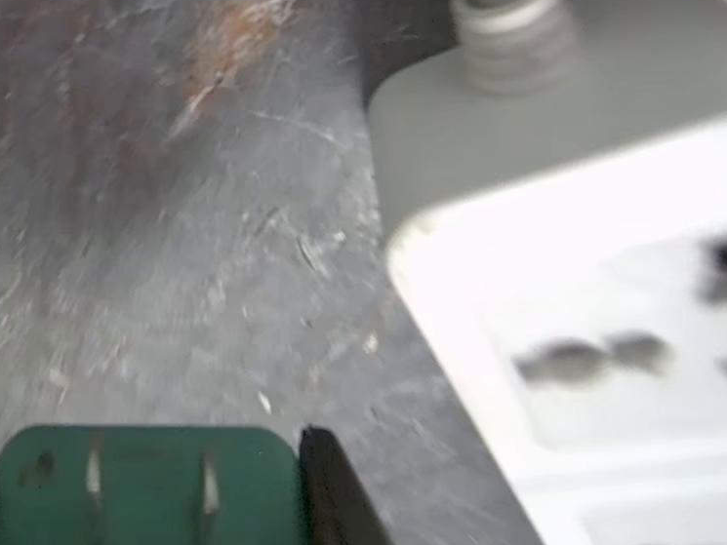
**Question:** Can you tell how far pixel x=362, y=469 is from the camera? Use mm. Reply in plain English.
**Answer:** Along the camera's viewing axis, pixel x=362, y=469 is 188 mm out.

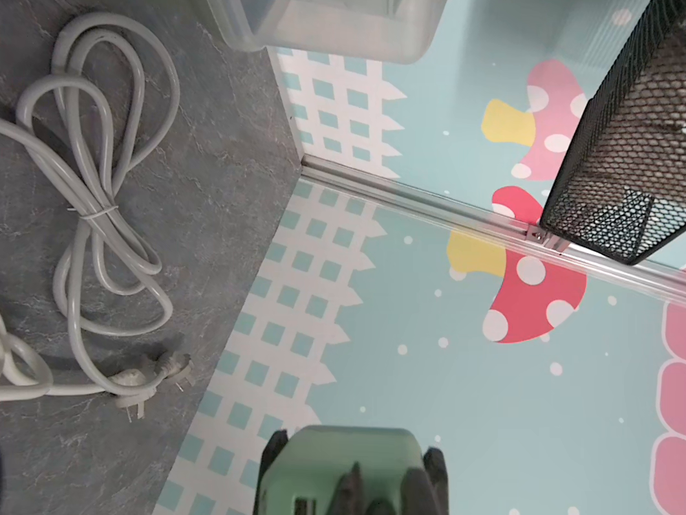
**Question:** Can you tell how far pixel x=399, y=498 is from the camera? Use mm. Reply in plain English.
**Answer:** Along the camera's viewing axis, pixel x=399, y=498 is 88 mm out.

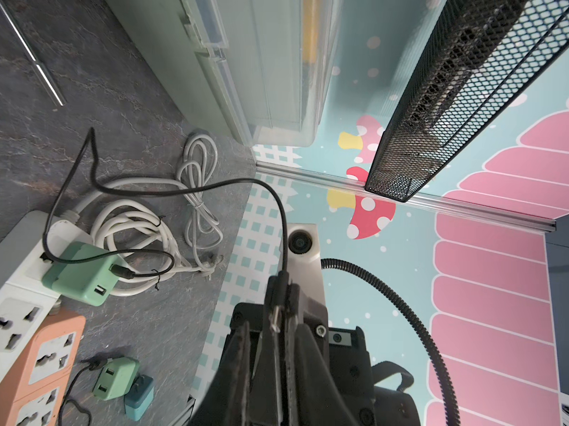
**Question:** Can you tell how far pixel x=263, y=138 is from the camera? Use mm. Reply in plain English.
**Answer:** Along the camera's viewing axis, pixel x=263, y=138 is 367 mm out.

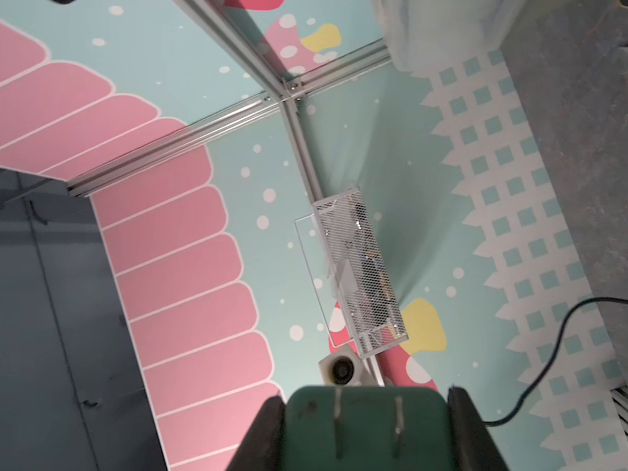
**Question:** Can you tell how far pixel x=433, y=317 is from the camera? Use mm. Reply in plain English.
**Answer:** Along the camera's viewing axis, pixel x=433, y=317 is 686 mm out.

